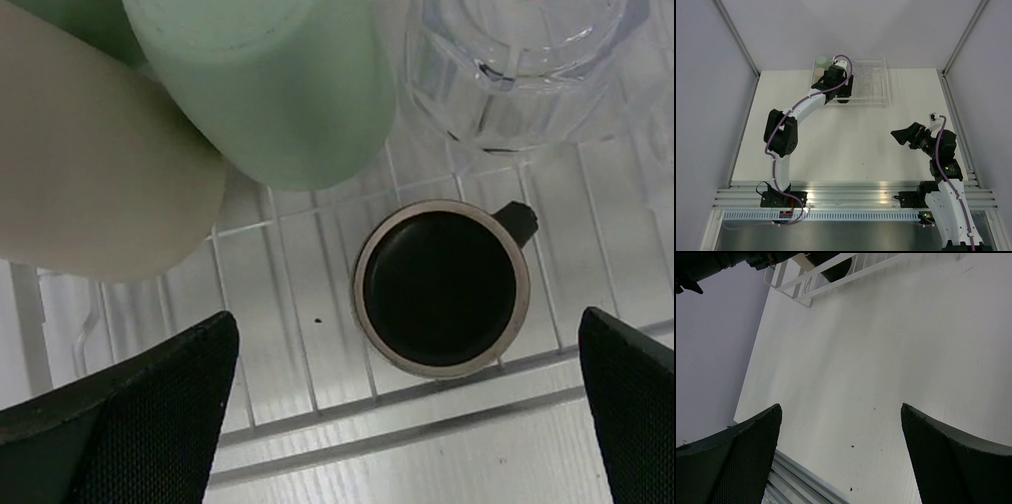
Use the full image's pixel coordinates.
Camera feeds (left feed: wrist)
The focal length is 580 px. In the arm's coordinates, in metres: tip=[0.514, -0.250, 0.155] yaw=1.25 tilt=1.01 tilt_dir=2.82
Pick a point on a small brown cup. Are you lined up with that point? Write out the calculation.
Small brown cup: at (441, 288)
Spot straight below the gripper: (403, 322)
Gap right in the image ≈ 0.011 m
Gap up in the image ≈ 0.010 m
Image right, in the arm's axes = (cos(yaw), sin(yaw)) = (cos(1.25), sin(1.25)) = (0.315, 0.949)
Image up, in the arm's axes = (-sin(yaw), cos(yaw)) = (-0.949, 0.315)
Move = gap right · image right + gap up · image up = 0.011 · (0.315, 0.949) + 0.010 · (-0.949, 0.315) = (-0.006, 0.014) m
Goal = tip + move = (0.514, -0.250) + (-0.006, 0.014) = (0.508, -0.236) m
Length of the move = √((-0.006)² + 0.014²) = 0.015 m
Lined up (within 0.02 m)? 0.015 < 0.02, so yes
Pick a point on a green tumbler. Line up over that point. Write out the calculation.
Green tumbler: at (261, 34)
Spot straight below the gripper: (403, 322)
Gap right in the image ≈ -0.034 m
Gap up in the image ≈ 0.072 m
Image right, in the arm's axes = (cos(yaw), sin(yaw)) = (cos(1.25), sin(1.25)) = (0.315, 0.949)
Image up, in the arm's axes = (-sin(yaw), cos(yaw)) = (-0.949, 0.315)
Move = gap right · image right + gap up · image up = -0.034 · (0.315, 0.949) + 0.072 · (-0.949, 0.315) = (-0.079, -0.010) m
Goal = tip + move = (0.514, -0.250) + (-0.079, -0.010) = (0.435, -0.260) m
Length of the move = √((-0.079)² + (-0.010)²) = 0.080 m
Already lined up (within 0.02 m)? 0.080 ≥ 0.02, so no
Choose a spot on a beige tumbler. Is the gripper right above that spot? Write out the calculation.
Beige tumbler: at (47, 159)
Spot straight below the gripper: (403, 322)
Gap right in the image ≈ -0.090 m
Gap up in the image ≈ 0.042 m
Image right, in the arm's axes = (cos(yaw), sin(yaw)) = (cos(1.25), sin(1.25)) = (0.315, 0.949)
Image up, in the arm's axes = (-sin(yaw), cos(yaw)) = (-0.949, 0.315)
Move = gap right · image right + gap up · image up = -0.090 · (0.315, 0.949) + 0.042 · (-0.949, 0.315) = (-0.068, -0.072) m
Goal = tip + move = (0.514, -0.250) + (-0.068, -0.072) = (0.446, -0.322) m
Length of the move = √((-0.068)² + (-0.072)²) = 0.099 m
Lined up (within 0.02 m)? 0.099 ≥ 0.02, so no
